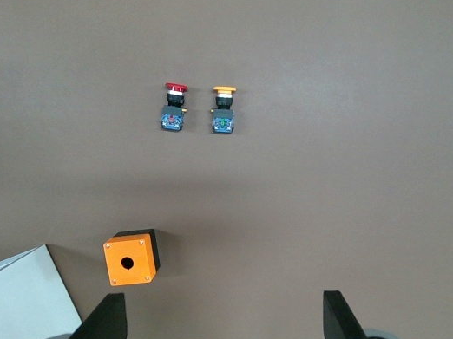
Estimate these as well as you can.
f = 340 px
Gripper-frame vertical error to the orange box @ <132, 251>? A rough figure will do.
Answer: Shift 0.11 metres down.
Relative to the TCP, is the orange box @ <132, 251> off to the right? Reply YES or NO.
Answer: NO.
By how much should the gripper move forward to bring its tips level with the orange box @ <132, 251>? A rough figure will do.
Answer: 0.39 metres in the pointing direction.
